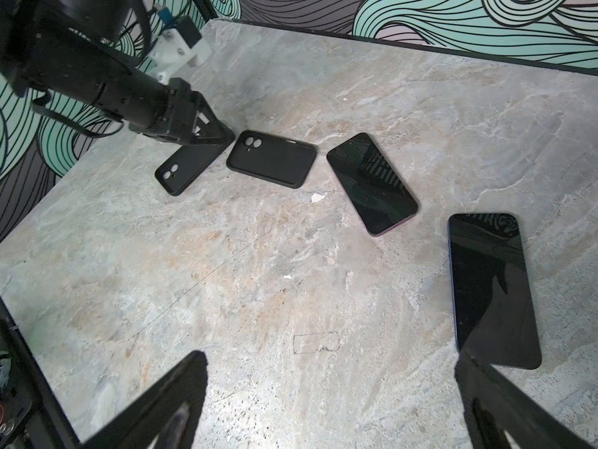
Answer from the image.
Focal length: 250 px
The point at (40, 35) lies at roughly 243 millimeters from the camera.
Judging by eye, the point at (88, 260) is 475 millimeters from the camera.
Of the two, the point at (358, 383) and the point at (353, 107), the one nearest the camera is the point at (358, 383).
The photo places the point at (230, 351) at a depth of 323 millimeters.
